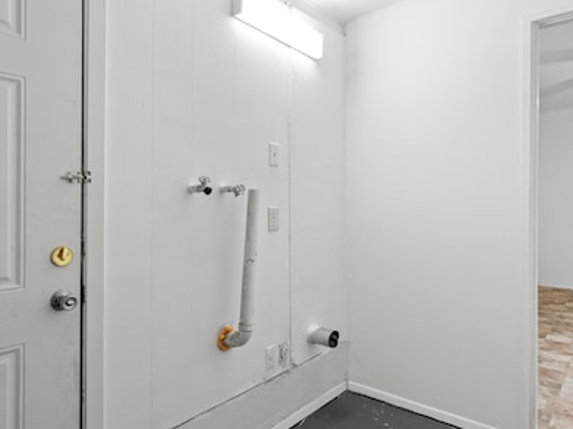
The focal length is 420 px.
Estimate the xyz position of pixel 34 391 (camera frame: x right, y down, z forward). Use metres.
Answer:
(-0.78, 0.55, 1.35)

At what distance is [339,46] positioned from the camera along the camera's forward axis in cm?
259

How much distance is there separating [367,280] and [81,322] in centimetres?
164

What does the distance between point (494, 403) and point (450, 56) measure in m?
1.78

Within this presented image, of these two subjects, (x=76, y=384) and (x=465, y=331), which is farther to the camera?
(x=465, y=331)

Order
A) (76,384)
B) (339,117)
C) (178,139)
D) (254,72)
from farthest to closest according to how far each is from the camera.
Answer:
1. (339,117)
2. (254,72)
3. (178,139)
4. (76,384)

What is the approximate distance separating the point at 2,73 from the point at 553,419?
2876 mm

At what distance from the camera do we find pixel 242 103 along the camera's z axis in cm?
198

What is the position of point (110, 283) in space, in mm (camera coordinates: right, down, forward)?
(-616, 240, 1514)

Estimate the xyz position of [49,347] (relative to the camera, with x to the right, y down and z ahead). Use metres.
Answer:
(-0.75, 0.42, 1.38)

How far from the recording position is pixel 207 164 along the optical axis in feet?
6.02

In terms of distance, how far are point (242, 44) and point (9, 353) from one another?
4.97 feet

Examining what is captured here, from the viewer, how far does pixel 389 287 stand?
97.9 inches

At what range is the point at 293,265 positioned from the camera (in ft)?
7.54

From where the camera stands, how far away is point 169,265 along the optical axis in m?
1.70

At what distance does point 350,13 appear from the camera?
253 centimetres

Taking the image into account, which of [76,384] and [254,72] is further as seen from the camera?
[254,72]

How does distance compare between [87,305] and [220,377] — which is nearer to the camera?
[87,305]

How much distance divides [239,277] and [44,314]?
82cm

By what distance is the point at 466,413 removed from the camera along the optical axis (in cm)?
218

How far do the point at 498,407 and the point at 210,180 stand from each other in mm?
1769

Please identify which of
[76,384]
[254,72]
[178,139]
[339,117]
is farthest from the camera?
[339,117]

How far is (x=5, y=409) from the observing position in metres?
1.30
